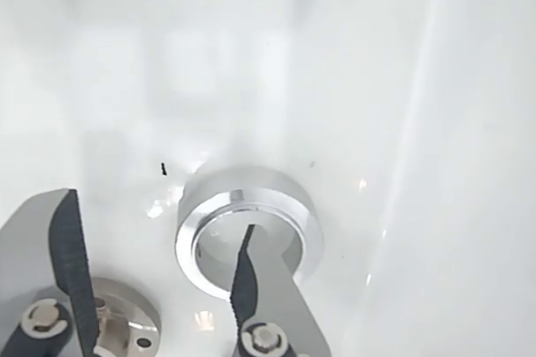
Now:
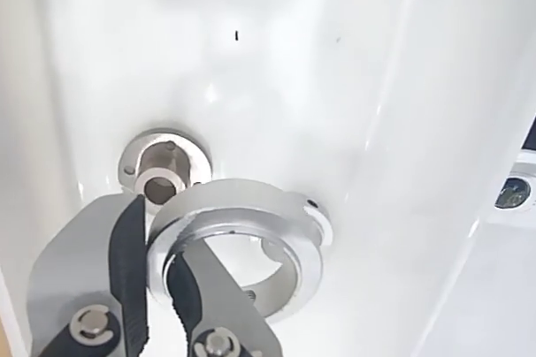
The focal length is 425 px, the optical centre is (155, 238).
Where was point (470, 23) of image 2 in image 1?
[510, 130]
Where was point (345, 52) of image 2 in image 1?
[324, 178]
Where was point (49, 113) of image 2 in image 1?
out of view
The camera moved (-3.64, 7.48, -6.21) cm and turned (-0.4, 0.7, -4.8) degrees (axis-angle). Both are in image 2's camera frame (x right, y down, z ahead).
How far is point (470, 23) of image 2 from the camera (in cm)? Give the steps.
Match in image 1: (510, 130)
Lens distortion: too large to triangulate
Depth ≈ 18.7 cm
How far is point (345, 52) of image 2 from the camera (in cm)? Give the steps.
Match in image 1: (324, 178)
Lens distortion: small
Without the rotation = (324, 178) rotated by (0.4, -0.7, 4.8) degrees = (323, 189)
Disparity in y = 189 - 52 = 137 px
Pixels from centre = 189 - 238 = -49 px
Depth = (focal length · move down - pixels from centre · move ahead) / disparity = (425 · 7.48 - (-49) · (-6.21)) / 137 = (3179 - 304.29) / 137 = 2874.71 / 137 = 21.0 cm
